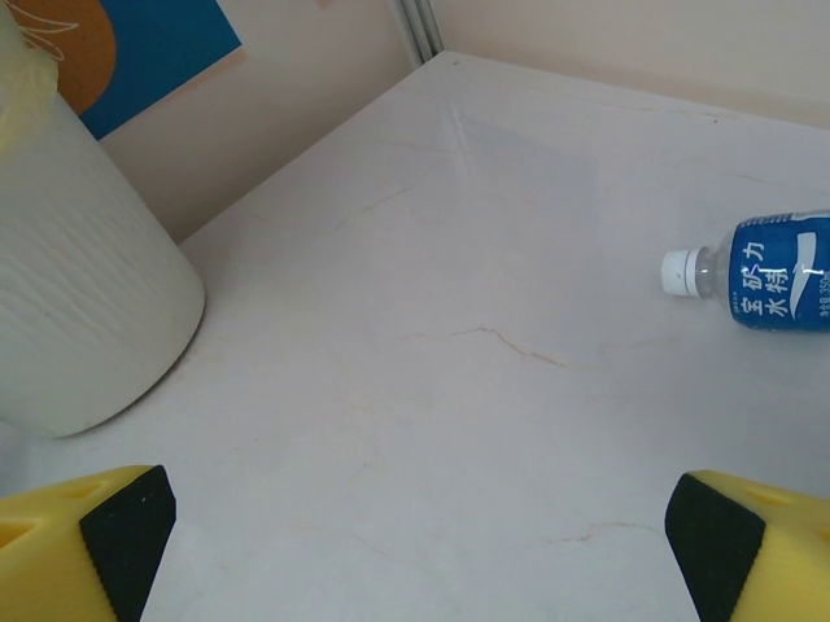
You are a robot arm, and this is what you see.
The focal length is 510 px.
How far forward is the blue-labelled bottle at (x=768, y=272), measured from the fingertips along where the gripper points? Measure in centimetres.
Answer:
18.2
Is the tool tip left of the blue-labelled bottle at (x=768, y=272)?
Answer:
yep
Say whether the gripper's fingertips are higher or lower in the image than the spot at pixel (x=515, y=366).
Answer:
lower
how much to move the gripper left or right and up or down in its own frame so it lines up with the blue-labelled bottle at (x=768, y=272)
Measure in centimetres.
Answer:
18.6 to the right, 3.0 down
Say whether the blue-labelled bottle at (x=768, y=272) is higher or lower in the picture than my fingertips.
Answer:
higher
